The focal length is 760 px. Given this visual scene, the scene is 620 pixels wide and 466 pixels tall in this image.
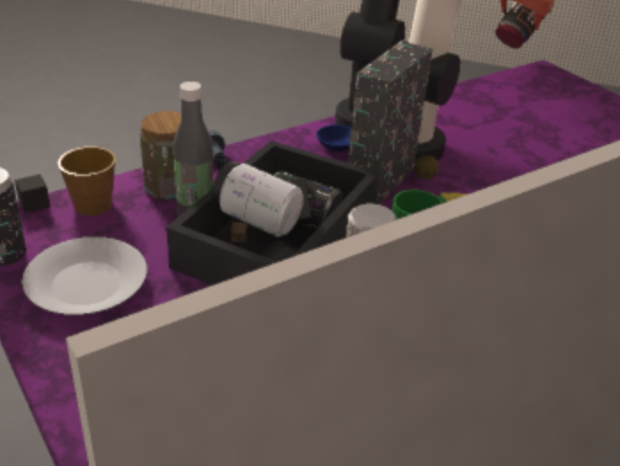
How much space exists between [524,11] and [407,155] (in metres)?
0.612

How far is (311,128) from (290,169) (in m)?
0.228

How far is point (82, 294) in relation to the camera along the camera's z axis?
105.4 cm

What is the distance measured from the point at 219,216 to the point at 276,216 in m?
0.153

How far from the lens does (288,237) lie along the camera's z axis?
3.910ft

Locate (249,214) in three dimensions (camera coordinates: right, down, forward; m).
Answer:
(-0.087, -0.027, 1.079)

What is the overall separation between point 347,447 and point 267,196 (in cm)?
44.7

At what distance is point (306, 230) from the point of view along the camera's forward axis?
1.210 meters

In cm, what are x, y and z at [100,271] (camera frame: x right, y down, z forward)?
(-30.7, 5.6, 109.7)

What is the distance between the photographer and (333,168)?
1.245 m

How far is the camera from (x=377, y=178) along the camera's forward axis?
1228 mm

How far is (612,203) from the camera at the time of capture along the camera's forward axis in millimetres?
743

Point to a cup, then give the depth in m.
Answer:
[89, 187], 1.174 m

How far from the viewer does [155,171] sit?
1225 mm

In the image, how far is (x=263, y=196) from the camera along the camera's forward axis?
106.6 centimetres
